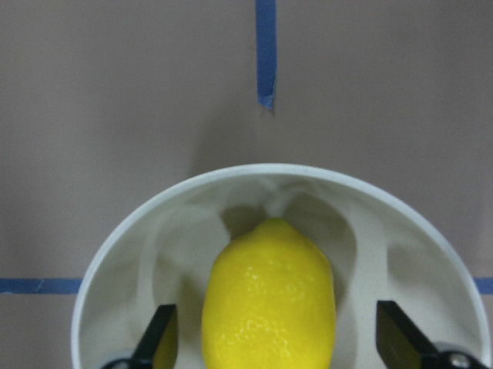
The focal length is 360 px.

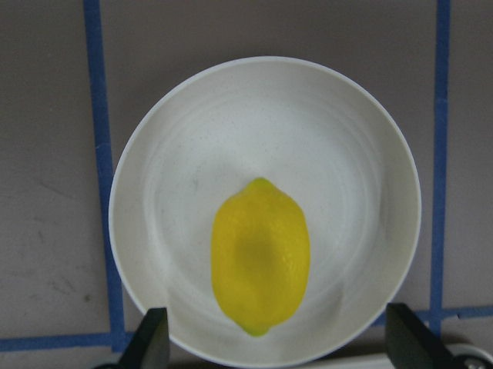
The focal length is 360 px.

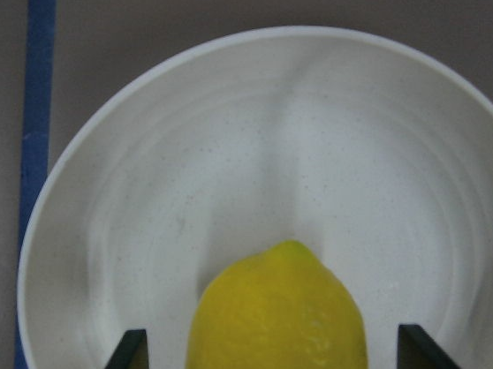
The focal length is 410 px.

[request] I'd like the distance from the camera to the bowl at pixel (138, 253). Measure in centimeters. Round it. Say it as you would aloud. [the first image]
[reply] fifteen centimetres
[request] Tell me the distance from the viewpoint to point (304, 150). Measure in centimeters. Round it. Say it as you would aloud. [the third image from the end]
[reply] eighteen centimetres
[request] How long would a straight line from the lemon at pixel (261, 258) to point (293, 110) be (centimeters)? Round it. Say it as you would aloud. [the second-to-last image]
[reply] ten centimetres
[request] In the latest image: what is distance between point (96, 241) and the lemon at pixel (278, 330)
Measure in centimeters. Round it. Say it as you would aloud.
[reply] eight centimetres
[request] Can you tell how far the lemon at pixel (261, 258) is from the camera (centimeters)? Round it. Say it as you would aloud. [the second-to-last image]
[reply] nineteen centimetres
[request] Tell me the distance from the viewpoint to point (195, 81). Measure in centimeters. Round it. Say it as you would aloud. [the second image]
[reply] twenty-one centimetres
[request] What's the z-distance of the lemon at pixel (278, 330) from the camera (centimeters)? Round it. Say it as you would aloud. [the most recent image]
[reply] twelve centimetres
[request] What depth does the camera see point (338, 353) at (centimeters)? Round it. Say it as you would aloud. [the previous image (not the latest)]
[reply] twenty-seven centimetres
